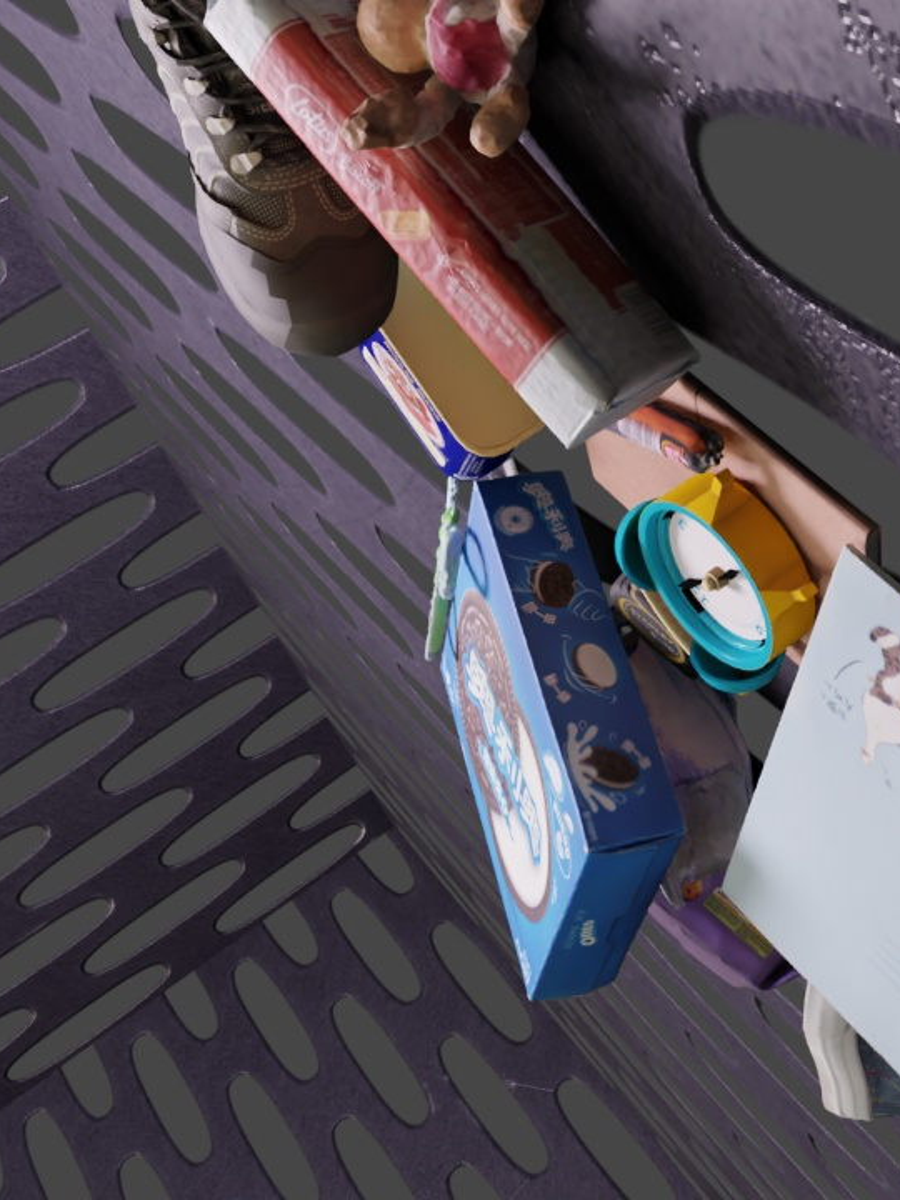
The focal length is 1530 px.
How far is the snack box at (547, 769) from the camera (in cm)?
86.5
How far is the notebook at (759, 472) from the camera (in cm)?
68.0
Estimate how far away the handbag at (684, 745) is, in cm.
89.0
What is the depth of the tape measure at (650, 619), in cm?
78.7
